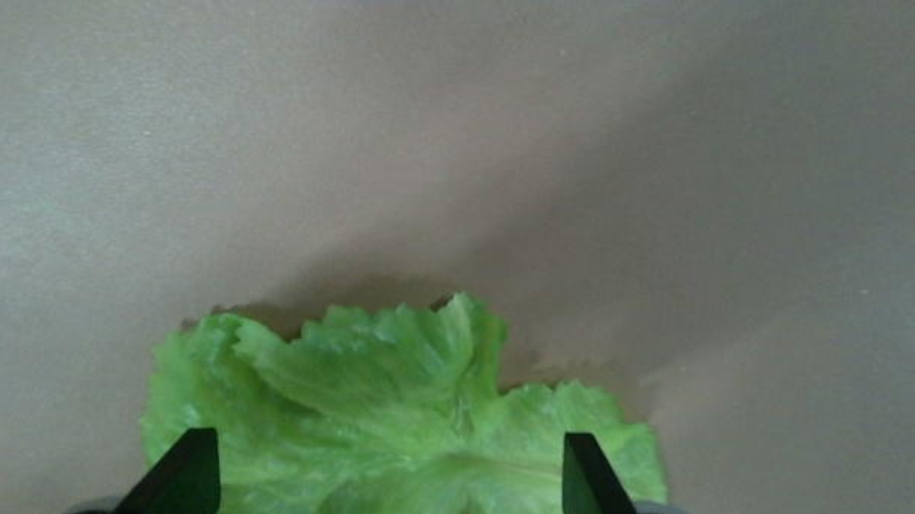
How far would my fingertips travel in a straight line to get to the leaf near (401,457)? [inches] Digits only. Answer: 0.6
